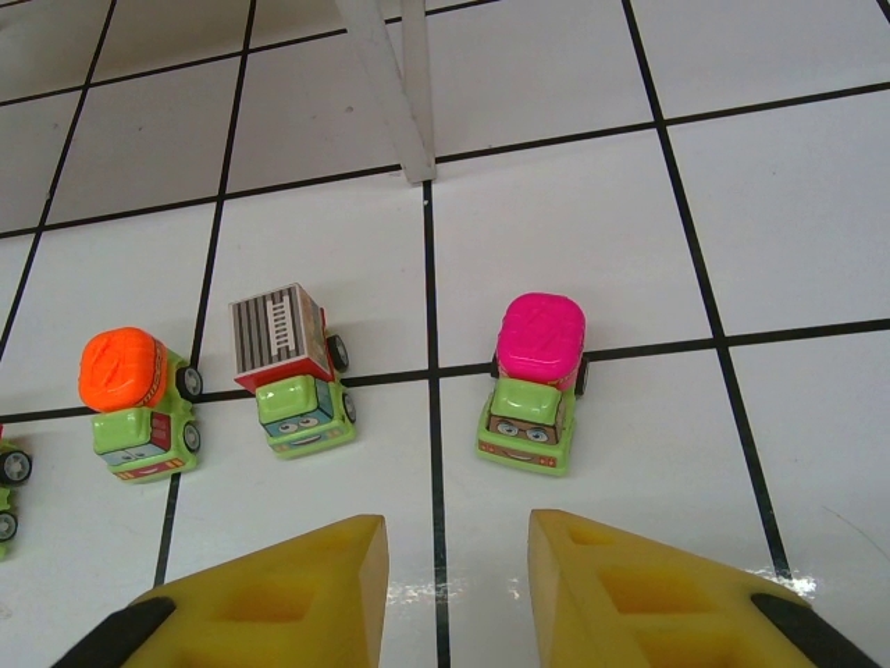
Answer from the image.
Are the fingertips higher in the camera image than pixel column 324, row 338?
No.
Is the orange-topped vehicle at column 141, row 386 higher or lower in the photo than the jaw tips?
The orange-topped vehicle at column 141, row 386 is higher in the photo.
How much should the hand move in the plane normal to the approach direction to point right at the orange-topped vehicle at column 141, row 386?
It's 106 mm to the left and 25 mm down in the gripper's frame.
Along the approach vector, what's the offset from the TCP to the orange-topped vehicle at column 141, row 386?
91 mm or so.
